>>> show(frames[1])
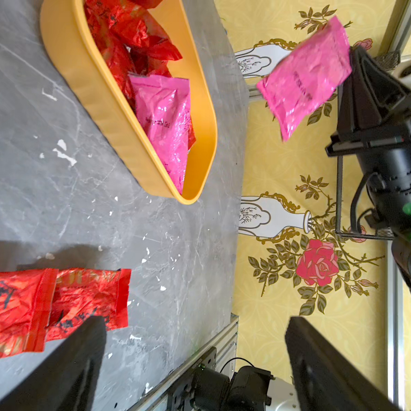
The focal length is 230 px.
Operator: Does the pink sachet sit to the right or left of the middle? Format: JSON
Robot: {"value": "right"}
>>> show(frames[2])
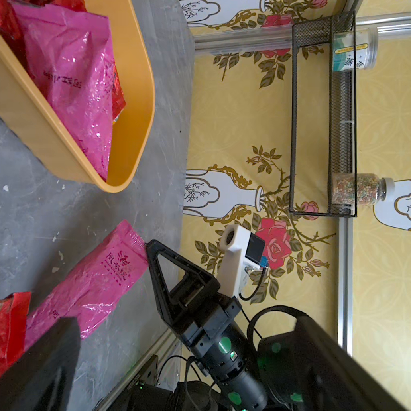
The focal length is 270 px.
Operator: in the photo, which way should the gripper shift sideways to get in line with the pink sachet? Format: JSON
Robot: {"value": "left"}
